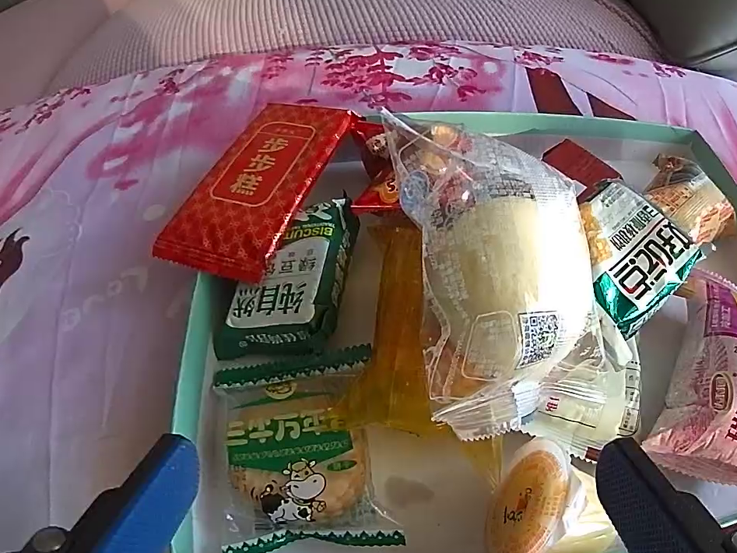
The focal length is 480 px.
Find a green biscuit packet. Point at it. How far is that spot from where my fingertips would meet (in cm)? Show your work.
Where the fingertips would meet: at (397, 430), depth ~ 12.9 cm
Green biscuit packet: at (287, 312), depth ~ 17.7 cm
Ahead = object depth - fingertip depth = 17.7 - 12.9 = 4.8 cm
Right of the fingertips ~ -4.1 cm
Down from the fingertips ~ -3.1 cm
Distance = sqrt(ahead**2 + right**2 + down**2) = sqrt(4.8**2 + (-4.1)**2 + (-3.1)**2) = 7.0 cm
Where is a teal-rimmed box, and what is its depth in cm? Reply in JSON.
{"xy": [209, 298], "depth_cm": 19.6}
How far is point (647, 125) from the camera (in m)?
0.260
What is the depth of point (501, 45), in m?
0.371
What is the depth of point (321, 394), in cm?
16.8
